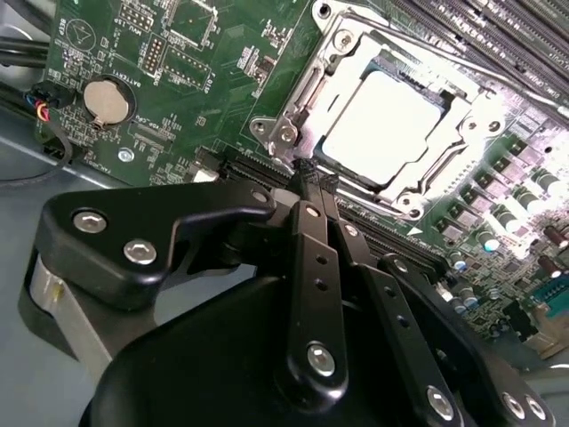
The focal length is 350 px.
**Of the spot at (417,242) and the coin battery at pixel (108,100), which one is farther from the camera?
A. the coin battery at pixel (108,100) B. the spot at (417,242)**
B

